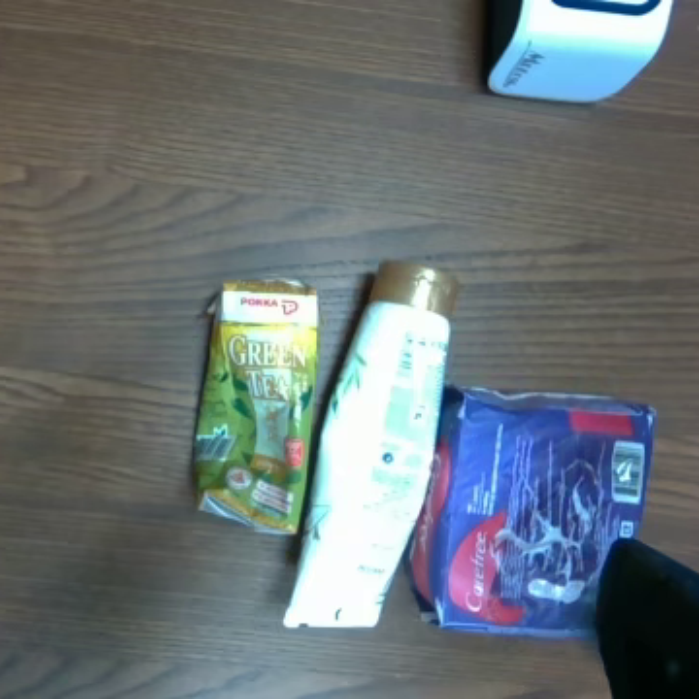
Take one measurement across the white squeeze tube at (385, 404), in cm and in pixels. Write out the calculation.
True span ~ 20.4 cm
Edges: (341, 625), (413, 265)
Span in pixels = sqrt((413 - 341)**2 + (625 - 265)**2) = 367 px
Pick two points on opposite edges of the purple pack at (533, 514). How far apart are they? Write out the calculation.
True span ~ 11.2 cm
Edges: (427, 499), (637, 529)
Span in pixels = sqrt((637 - 427)**2 + (529 - 499)**2) = 212 px
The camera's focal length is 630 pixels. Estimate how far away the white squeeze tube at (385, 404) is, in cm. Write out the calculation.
Depth = focal length * true span / span in pixels = 630 * 20.4 / 367 = 35.0 cm
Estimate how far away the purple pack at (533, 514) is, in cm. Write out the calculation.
Depth = focal length * true span / span in pixels = 630 * 11.2 / 212 = 33.3 cm
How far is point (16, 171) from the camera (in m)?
0.38
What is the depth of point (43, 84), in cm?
38.8
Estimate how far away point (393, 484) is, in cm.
34.7
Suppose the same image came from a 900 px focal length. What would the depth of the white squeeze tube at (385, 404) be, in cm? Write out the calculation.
Depth = focal length * true span / span in pixels = 900 * 20.4 / 367 = 50.0 cm
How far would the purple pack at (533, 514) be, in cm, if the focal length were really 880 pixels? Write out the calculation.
Depth = focal length * true span / span in pixels = 880 * 11.2 / 212 = 46.5 cm
